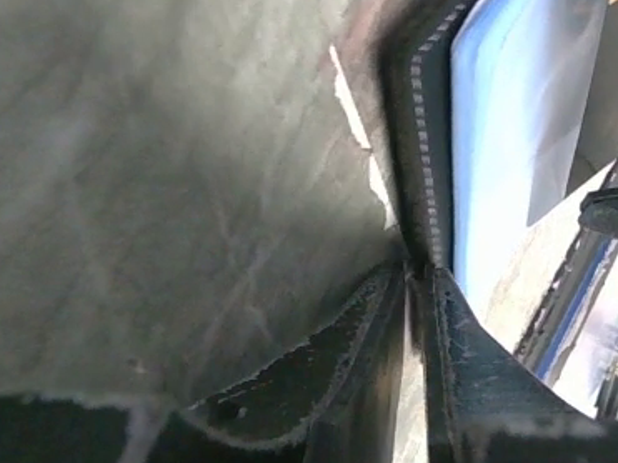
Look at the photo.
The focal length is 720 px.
Checking pixel (164, 142) against pixel (340, 124), the farther from the camera turns out to be pixel (340, 124).
The range from the camera to pixel (67, 50) is 7.0 centimeters.
Pixel (257, 52) appears at a camera distance of 9.1 centimeters.
The distance of pixel (340, 124) from pixel (124, 124) is about 4.2 centimeters.
Behind pixel (234, 205), at a greater camera distance, sits pixel (545, 50), by 4.7 centimeters.
The camera sees pixel (124, 124) at a depth of 7.9 centimeters.
